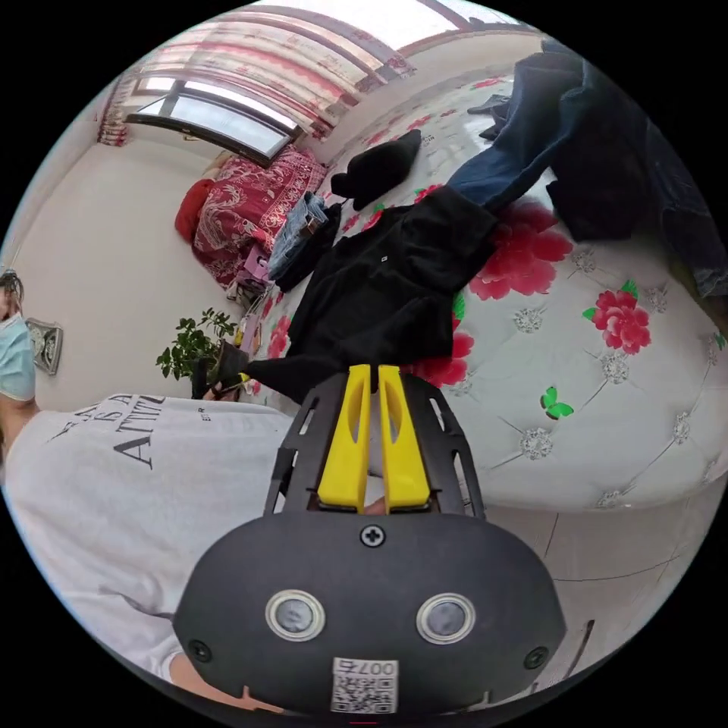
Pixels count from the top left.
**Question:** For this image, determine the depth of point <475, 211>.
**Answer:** 26.9 centimeters.

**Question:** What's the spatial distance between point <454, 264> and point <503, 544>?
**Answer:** 41.4 centimeters.

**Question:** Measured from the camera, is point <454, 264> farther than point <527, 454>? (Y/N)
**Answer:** Y.

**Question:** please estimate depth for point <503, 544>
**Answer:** 3.9 centimeters.

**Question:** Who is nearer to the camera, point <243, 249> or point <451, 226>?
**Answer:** Point <451, 226>.

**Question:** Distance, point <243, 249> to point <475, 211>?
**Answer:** 162.7 centimeters.

